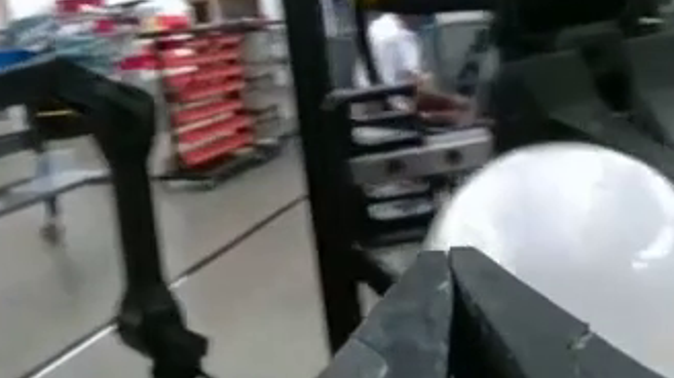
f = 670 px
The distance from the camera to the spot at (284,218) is 384.3 centimeters.
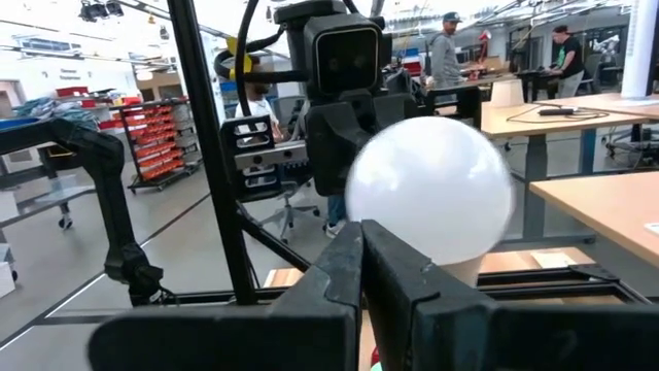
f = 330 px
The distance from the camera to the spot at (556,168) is 297.6 centimeters.
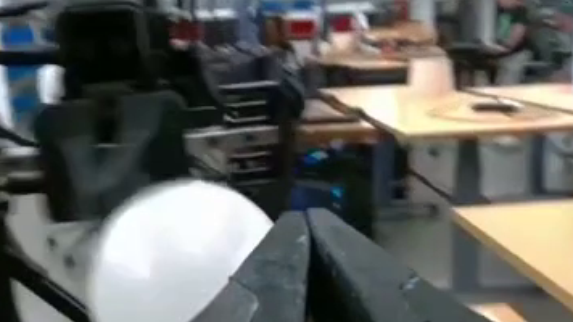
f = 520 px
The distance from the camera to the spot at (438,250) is 267.9 centimeters.
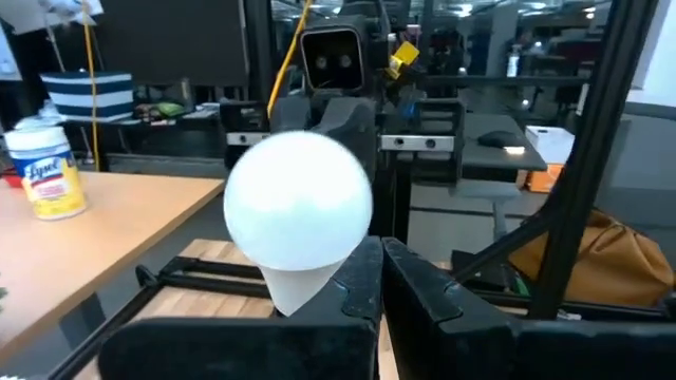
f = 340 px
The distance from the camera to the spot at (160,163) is 320.8 centimeters.
